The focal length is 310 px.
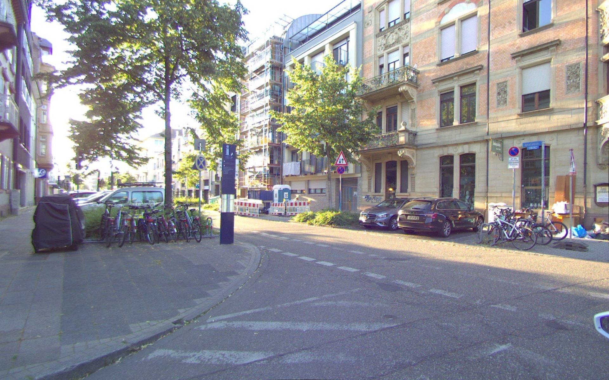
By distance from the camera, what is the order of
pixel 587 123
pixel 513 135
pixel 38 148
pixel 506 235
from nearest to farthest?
1. pixel 506 235
2. pixel 587 123
3. pixel 513 135
4. pixel 38 148

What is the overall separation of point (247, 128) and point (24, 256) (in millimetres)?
29339

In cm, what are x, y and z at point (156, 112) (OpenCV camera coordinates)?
(-723, -370, 1500)

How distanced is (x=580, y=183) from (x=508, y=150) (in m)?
3.36

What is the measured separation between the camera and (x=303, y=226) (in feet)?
47.6

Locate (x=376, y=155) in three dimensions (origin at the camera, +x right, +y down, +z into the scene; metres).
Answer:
(4.98, -2.54, 22.29)

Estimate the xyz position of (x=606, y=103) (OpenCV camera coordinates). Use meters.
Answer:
(11.97, -3.40, 12.45)

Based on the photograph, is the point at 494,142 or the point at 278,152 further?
the point at 278,152

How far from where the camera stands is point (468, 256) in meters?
7.75

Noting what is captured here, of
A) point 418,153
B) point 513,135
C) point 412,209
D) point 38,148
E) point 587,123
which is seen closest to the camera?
point 412,209

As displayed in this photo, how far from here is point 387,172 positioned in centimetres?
2517

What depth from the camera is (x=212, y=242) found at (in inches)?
358

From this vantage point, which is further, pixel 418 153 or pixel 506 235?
pixel 418 153

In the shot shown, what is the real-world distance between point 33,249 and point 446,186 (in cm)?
1951

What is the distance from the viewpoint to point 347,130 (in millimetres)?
17363

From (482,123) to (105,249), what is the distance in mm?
17579

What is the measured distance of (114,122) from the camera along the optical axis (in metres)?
11.5

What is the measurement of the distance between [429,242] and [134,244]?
29.3 feet

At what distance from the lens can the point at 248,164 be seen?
33.6 metres

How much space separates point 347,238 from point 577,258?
615cm

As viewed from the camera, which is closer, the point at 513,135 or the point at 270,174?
the point at 513,135

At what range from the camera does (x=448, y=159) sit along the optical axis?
855 inches

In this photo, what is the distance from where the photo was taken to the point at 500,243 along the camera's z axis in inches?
398
